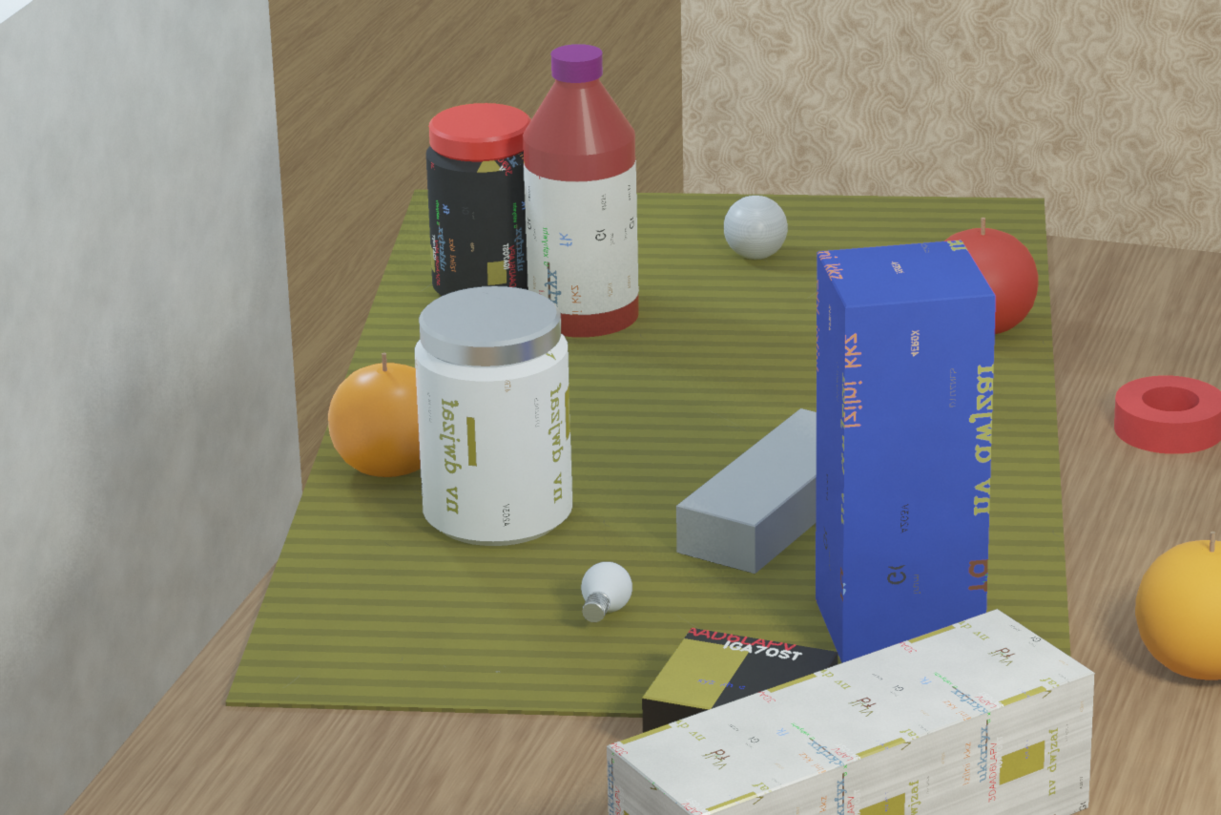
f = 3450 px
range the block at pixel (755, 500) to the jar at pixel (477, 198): 0.35 metres
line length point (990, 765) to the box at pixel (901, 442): 0.19 metres
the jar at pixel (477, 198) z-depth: 2.07 metres
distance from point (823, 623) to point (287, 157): 2.81 metres
